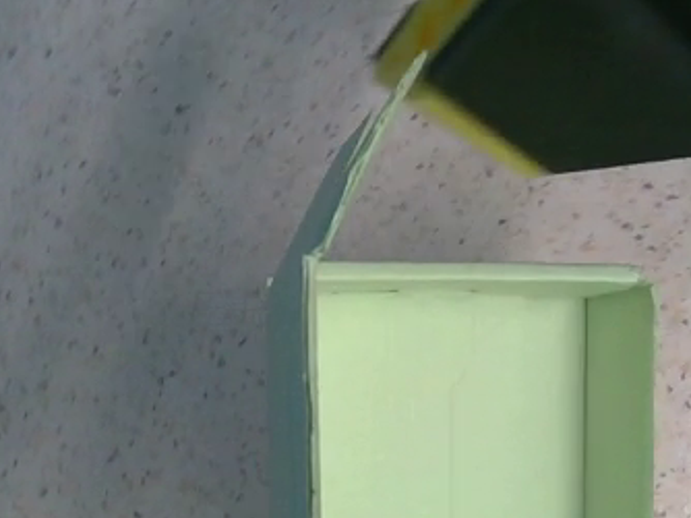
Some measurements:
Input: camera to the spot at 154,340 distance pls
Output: approx. 33.3 cm
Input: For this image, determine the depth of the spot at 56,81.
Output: approx. 36.0 cm
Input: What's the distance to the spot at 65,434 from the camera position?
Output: approx. 32.8 cm
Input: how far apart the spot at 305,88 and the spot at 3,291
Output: approx. 15.7 cm
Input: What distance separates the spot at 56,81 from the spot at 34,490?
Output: approx. 17.8 cm
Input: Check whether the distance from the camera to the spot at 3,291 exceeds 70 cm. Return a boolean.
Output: false
